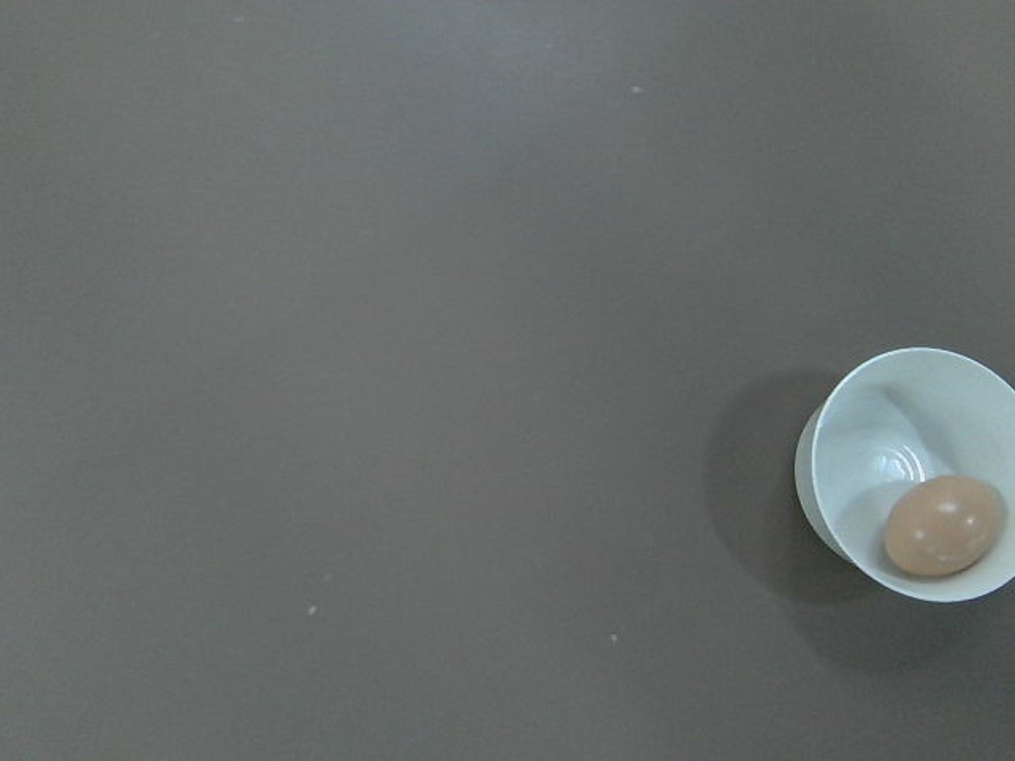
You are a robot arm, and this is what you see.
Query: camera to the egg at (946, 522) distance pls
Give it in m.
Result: Approximately 0.351 metres.
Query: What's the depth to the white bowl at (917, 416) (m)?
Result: It's roughly 0.391 metres from the lens.
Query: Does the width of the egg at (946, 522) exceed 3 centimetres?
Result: Yes.
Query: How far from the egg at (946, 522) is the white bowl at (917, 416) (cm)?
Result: roughly 6.4 centimetres
